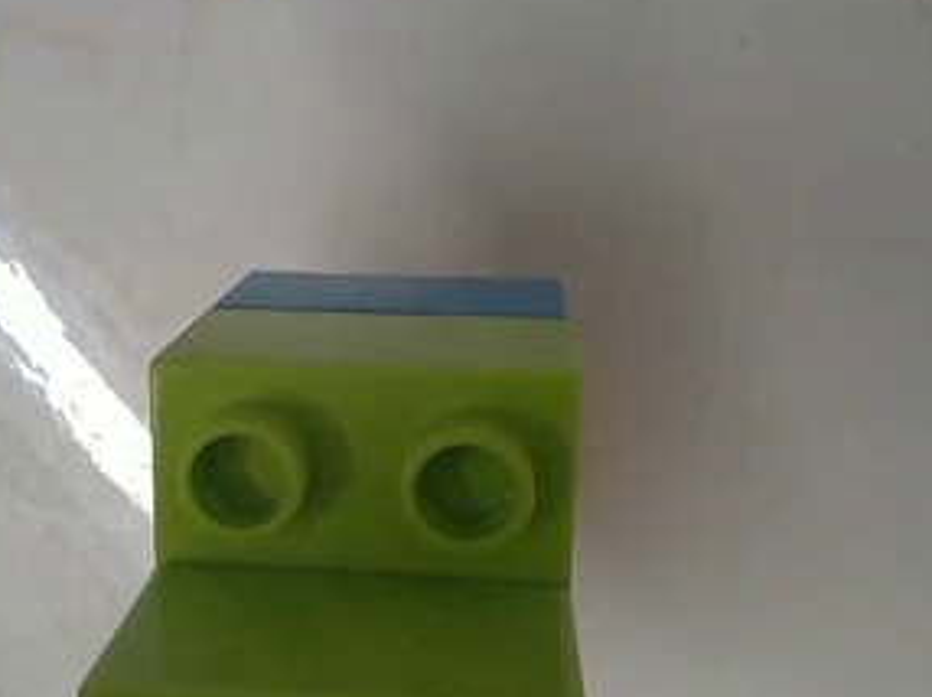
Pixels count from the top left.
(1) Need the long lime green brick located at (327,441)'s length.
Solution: 3.0 centimetres
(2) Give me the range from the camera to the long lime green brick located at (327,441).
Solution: 9.3 centimetres
